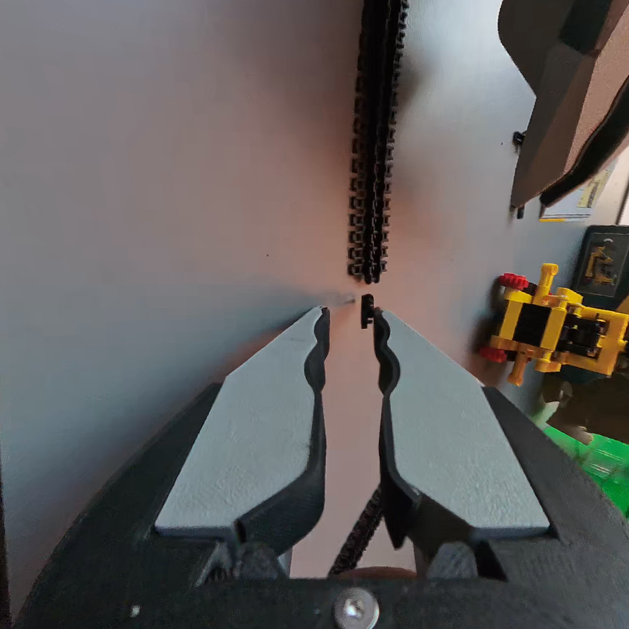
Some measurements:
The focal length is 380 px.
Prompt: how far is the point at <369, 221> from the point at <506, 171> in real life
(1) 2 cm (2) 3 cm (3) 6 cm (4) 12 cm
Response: (4)

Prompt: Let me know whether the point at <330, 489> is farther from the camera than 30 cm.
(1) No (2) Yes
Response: (1)

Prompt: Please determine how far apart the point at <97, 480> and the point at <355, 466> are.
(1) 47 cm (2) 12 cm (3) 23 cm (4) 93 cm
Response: (2)

